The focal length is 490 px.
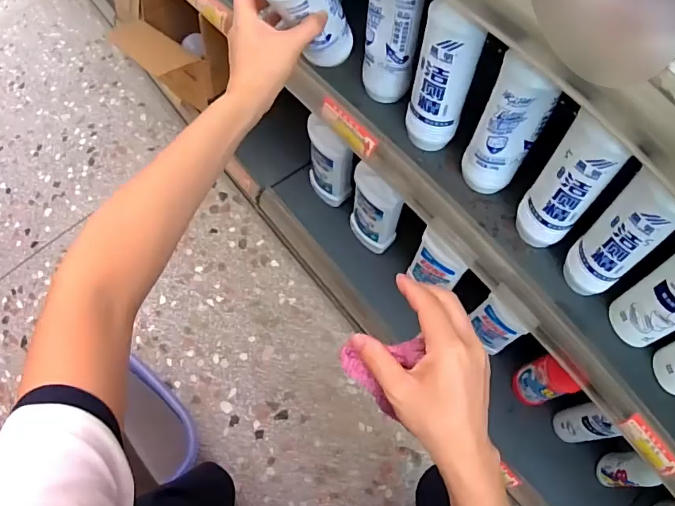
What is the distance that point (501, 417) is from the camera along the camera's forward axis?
29.30 inches

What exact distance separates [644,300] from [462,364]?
245 mm

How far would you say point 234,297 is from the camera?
3.135ft

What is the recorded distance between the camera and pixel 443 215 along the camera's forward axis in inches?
20.98

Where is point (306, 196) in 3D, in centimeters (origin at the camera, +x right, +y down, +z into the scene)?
(-5.8, -10.6, 91.7)

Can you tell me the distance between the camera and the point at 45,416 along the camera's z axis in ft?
0.671

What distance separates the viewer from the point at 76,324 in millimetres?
286

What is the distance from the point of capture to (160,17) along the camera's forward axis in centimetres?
85.7

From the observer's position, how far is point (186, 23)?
0.866m

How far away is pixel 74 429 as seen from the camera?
20.6 centimetres

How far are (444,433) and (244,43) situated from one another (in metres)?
0.366

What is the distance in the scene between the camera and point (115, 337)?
0.304 meters

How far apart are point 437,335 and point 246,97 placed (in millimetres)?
257

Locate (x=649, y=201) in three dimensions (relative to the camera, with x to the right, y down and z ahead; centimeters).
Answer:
(25.7, -4.0, 34.1)

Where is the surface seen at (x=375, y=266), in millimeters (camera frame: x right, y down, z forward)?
(68, 24, 878)
